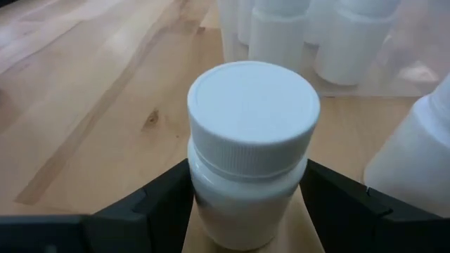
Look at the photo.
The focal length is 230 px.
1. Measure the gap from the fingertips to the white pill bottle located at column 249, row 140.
It's 55 mm.
